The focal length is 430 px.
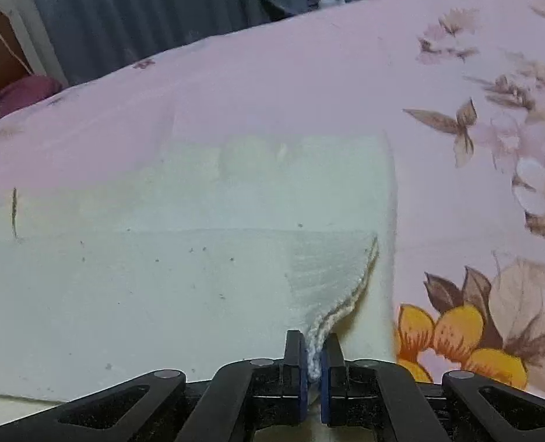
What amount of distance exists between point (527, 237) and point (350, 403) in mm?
141

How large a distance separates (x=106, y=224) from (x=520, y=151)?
0.828 feet

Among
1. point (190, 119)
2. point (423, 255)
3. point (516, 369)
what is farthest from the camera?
point (190, 119)

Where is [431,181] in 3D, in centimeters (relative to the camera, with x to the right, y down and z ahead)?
(8.5, -2.2, 22.1)

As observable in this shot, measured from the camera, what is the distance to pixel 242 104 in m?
0.317

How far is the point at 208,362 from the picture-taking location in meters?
0.153

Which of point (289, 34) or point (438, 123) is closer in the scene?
point (438, 123)

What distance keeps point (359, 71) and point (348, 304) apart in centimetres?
21.9

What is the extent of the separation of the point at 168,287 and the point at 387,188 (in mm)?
122

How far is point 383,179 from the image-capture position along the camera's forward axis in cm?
22.7

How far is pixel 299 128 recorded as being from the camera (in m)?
0.278

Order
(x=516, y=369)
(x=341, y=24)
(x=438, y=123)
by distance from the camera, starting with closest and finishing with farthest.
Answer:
(x=516, y=369) → (x=438, y=123) → (x=341, y=24)

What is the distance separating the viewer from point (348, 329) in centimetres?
15.8

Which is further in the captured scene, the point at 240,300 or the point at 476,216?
the point at 476,216

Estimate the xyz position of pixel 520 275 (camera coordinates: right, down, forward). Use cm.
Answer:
(11.0, 2.4, 16.9)

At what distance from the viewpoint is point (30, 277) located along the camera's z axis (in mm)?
231

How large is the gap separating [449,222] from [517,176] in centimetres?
5.4

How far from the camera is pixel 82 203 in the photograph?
0.279 meters

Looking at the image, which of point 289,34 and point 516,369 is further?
point 289,34

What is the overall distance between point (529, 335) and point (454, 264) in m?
0.048

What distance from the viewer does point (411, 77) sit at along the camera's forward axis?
0.299 m

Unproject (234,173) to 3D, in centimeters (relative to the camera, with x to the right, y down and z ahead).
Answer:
(-2.3, -2.9, 25.9)

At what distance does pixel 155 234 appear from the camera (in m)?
0.220
